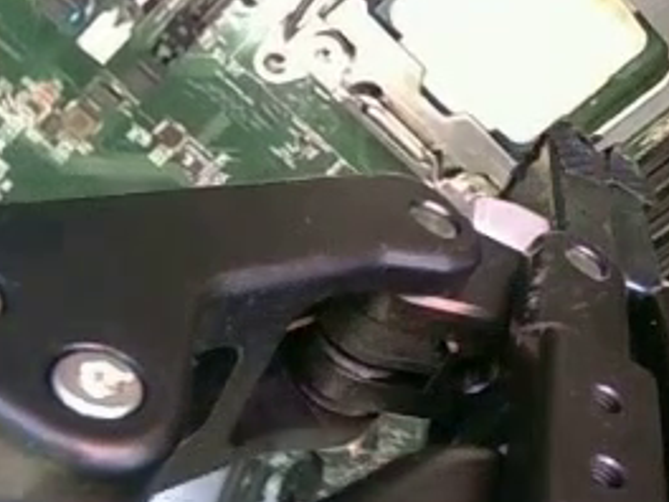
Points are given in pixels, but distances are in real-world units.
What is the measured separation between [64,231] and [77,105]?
0.526 ft

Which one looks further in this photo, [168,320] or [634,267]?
[634,267]

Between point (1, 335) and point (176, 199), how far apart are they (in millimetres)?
27

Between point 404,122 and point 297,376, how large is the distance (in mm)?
122

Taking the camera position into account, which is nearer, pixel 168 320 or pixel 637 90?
pixel 168 320

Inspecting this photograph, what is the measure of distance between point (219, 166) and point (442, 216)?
0.14 metres

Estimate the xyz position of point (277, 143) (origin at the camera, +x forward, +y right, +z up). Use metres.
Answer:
(0.238, -0.012, 0.025)

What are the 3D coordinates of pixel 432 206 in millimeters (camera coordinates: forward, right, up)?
(116, 11, 5)

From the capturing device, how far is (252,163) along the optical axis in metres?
0.24

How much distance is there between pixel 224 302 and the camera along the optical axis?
0.09 meters

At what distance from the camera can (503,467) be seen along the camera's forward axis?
84 millimetres

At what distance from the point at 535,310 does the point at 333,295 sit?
0.02 metres

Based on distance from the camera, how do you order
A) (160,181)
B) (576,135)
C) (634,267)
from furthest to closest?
(160,181) → (576,135) → (634,267)

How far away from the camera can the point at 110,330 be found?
0.256 ft

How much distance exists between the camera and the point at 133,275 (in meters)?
0.09

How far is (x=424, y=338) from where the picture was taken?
0.359 ft

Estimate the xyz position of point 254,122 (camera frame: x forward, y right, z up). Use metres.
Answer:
(0.236, -0.017, 0.029)

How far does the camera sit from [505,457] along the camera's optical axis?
85 millimetres

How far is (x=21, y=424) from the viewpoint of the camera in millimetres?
68

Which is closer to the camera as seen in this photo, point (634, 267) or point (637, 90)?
point (634, 267)

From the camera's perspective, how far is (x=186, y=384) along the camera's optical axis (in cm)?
7.7

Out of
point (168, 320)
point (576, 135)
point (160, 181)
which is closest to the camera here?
point (168, 320)

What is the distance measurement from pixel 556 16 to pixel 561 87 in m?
0.02
